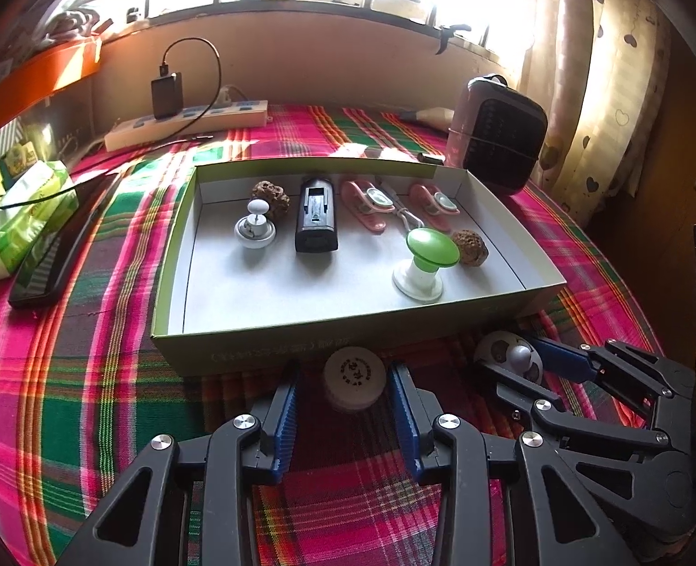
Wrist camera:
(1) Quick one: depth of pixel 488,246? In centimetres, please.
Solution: 22.1
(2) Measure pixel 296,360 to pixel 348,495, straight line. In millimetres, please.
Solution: 64
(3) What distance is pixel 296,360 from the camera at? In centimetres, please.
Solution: 12.0
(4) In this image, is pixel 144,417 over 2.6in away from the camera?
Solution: yes
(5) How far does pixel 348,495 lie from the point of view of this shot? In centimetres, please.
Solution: 9.3
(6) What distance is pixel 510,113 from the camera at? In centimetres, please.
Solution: 22.7
